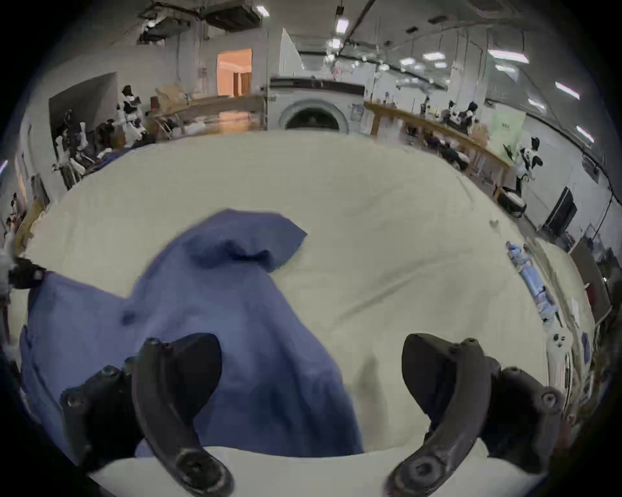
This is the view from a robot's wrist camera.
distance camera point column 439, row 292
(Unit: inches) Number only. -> 6.7
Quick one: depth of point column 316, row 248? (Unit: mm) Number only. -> 203
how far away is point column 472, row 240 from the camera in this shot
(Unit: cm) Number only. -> 24.6
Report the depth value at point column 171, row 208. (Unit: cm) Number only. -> 24.0
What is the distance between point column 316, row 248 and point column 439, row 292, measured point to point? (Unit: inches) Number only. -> 5.9
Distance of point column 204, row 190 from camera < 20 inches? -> Yep.
